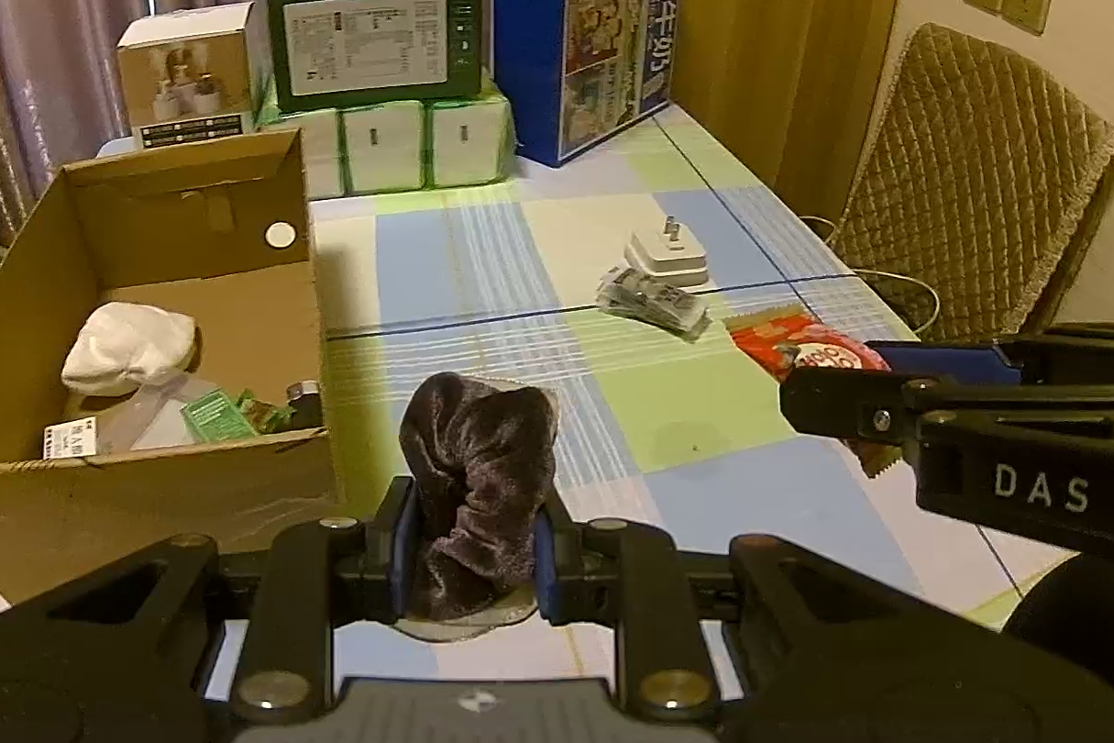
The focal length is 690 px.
Q1. Looking at the picture, what's the actual width of the dark brown velvet scrunchie?
A1. 0.027 m

Q2. I need to know which of the red snack packet at (781, 338) and the cardboard box at (165, 227) is farther from the camera.
A2. the cardboard box

Q3. what's the real distance the cardboard box at (165, 227) to the dark brown velvet scrunchie at (476, 442)
A3. 0.490 m

